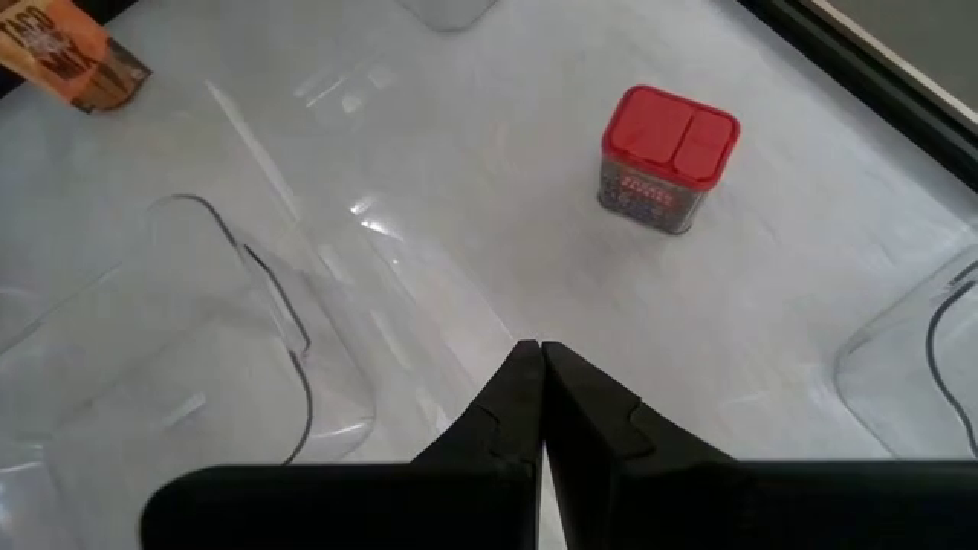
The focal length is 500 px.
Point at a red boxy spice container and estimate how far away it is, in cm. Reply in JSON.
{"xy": [670, 136], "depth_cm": 26.6}
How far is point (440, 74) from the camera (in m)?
0.40
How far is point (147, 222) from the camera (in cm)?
40.7
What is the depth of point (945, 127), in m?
0.31
